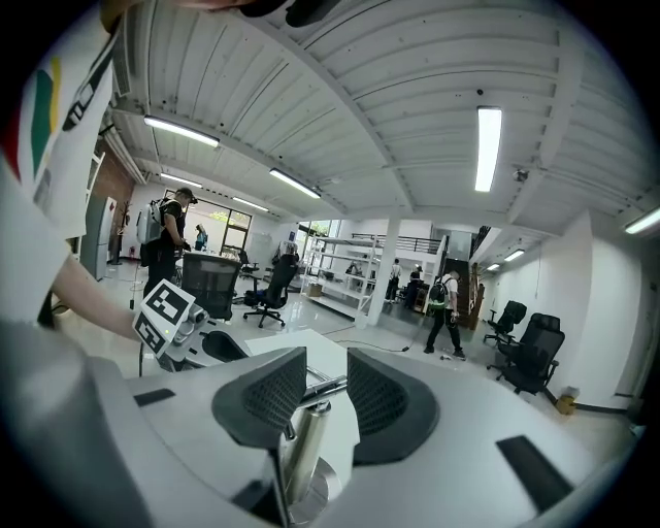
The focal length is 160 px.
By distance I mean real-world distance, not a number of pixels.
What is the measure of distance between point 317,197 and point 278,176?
2.889ft

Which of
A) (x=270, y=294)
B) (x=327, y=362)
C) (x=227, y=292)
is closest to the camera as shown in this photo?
(x=327, y=362)

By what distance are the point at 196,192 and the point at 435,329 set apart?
23.920ft

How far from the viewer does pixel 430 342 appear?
2.460 metres

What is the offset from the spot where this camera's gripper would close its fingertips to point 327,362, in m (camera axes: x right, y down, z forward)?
(0.005, 0.317, 0.460)

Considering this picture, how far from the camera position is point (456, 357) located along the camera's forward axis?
2249mm

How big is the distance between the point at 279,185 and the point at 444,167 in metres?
3.472

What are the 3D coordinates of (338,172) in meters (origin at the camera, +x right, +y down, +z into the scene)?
(0.206, -1.838, 2.673)

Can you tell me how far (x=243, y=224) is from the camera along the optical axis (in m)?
4.823

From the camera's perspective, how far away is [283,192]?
3892mm

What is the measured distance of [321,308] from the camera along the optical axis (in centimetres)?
378.3

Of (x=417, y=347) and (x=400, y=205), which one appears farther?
(x=400, y=205)

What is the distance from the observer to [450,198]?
2.385m

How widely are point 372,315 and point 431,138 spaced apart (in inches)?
134.66

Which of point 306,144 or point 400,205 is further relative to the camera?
point 400,205

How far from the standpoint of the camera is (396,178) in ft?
7.068

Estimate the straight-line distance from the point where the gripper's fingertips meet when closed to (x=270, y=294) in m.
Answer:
2.423

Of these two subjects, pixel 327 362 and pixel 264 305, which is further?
pixel 264 305

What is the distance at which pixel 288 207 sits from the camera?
455.4cm

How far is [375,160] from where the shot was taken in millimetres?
2095

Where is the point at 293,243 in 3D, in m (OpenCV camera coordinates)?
(-1.128, -0.837, 4.983)

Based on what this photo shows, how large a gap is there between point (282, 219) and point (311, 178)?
2255 mm

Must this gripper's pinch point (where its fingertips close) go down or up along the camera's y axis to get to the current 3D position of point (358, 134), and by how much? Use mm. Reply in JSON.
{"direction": "up", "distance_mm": 1848}

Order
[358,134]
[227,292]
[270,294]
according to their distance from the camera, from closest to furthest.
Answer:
1. [227,292]
2. [358,134]
3. [270,294]

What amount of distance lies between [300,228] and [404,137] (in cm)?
390.2

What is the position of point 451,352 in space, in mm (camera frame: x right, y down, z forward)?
(2511, 1685, 2460)

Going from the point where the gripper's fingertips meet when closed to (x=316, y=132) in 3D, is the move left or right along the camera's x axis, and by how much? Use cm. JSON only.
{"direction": "left", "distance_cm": 15.9}
